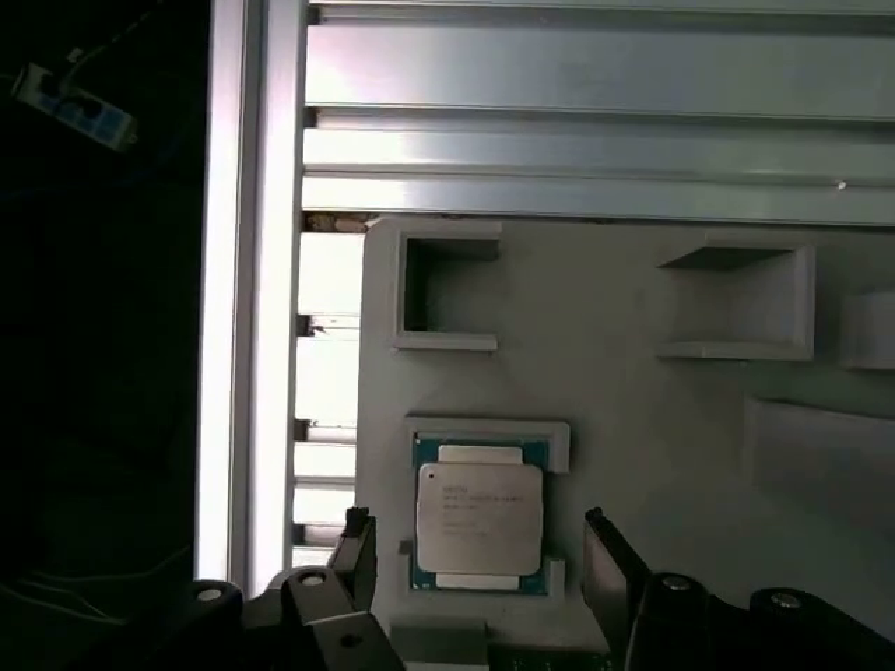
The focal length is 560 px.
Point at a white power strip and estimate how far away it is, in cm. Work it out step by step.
Pixel: (109, 126)
Opposite edges: (68, 125), (86, 91)
Apparent size = √((86 − 68)² + (125 − 91)²) = 38 px
Real size ≈ 7.2 cm
Depth = focal length × real size ÷ apparent size = 560 × 7.2 ÷ 38 = 106.1 cm
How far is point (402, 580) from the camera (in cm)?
19.1
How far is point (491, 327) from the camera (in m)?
0.204
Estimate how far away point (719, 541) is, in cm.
20.1
